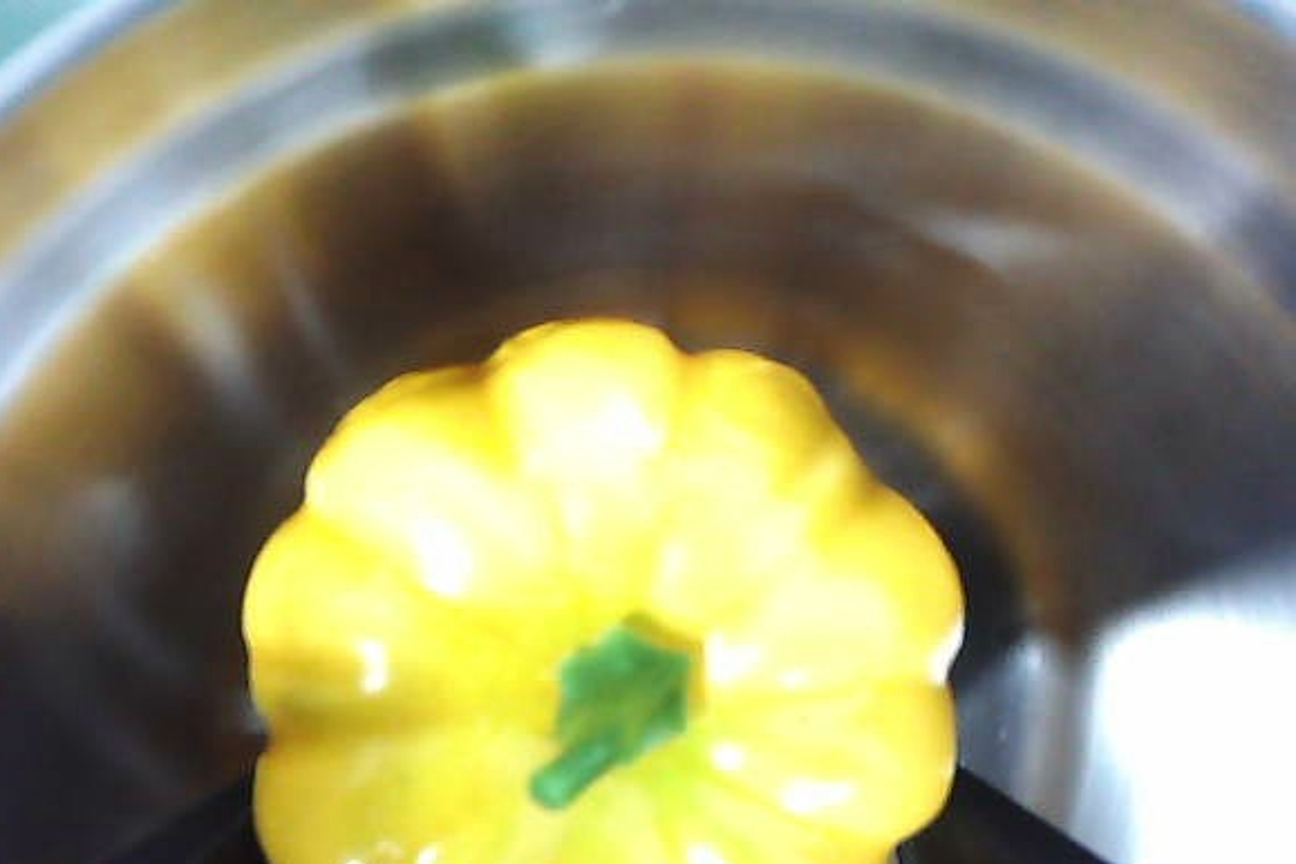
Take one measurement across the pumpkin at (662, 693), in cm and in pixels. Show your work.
True size ≈ 6.4 cm
Edge pixels: (254, 693), (950, 693)
Apparent size = 950 − 254 = 696 px
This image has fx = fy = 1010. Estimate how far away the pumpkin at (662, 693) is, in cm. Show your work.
Depth = focal length × true size / apparent size = 1010 × 6.4 / 696 = 9.3 cm
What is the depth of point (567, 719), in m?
0.09
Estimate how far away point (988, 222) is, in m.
0.11
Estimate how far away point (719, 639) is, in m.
0.09
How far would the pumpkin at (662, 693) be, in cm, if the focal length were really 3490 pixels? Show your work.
Depth = focal length × true size / apparent size = 3490 × 6.4 / 696 = 32.1 cm
